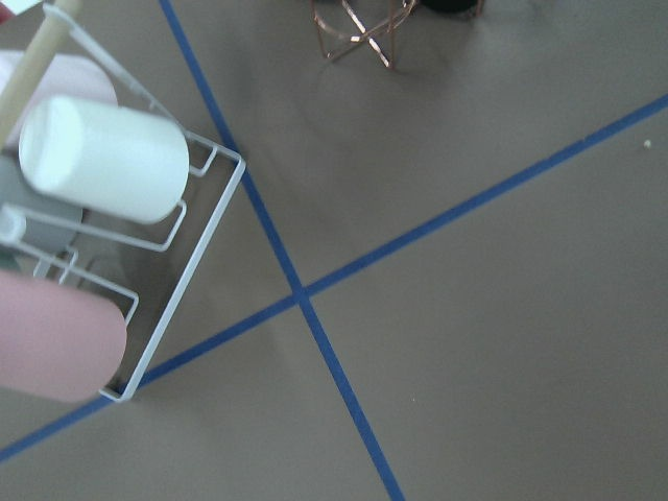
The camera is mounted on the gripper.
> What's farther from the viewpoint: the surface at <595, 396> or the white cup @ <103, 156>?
surface at <595, 396>
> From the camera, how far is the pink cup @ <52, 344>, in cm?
31.5
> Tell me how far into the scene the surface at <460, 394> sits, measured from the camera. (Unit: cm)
38.1
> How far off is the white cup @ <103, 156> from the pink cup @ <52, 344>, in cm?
12.7
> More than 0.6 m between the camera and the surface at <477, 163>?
No
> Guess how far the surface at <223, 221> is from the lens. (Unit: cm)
43.1
